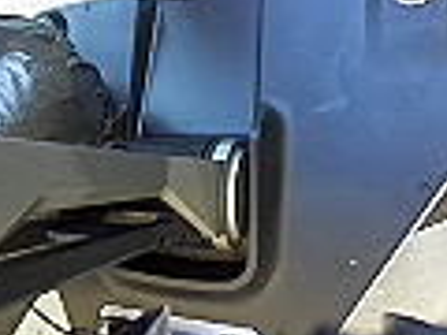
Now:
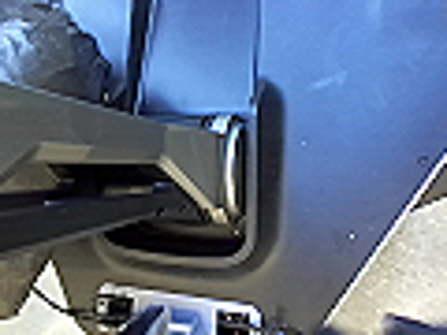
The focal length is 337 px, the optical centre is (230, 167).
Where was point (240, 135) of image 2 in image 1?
[242, 160]
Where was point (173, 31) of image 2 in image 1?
[176, 52]
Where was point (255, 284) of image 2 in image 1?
[256, 308]
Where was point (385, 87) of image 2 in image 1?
[386, 113]
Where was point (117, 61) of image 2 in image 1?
[119, 82]
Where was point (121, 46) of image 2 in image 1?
[124, 66]
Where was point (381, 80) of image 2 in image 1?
[382, 106]
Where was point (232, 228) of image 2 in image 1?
[234, 251]
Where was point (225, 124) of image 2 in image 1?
[227, 151]
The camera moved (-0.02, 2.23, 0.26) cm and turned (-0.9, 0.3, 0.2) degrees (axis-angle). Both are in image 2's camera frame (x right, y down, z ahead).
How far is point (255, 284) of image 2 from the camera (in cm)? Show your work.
Same point in image 1: (256, 308)
Lens distortion: small
Corrected for the turn = (256, 308) rotated by (0.9, -0.3, -0.2) degrees = (255, 302)
Parallax in y = 302 - 284 = 18 px
Pixels from centre = 302 - 167 = 135 px
Depth = (focal length × move down - pixels from centre × move ahead) / parallax = (337 × 2.23 - 135 × 0.26) / 18 = (751.51 - 35.1) / 18 = 716.41 / 18 = 39.8 cm
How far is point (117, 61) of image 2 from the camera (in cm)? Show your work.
Same point in image 1: (119, 82)
Lens distortion: small
Corrected for the turn = (119, 82) rotated by (0.9, -0.3, -0.2) degrees = (116, 77)
Parallax in y = 77 - 61 = 16 px
Pixels from centre = 77 - 167 = -90 px
Depth = (focal length × move down - pixels from centre × move ahead) / parallax = (337 × 2.23 - (-90) × 0.26) / 16 = (751.51 - (-23.4)) / 16 = 774.91 / 16 = 48.4 cm
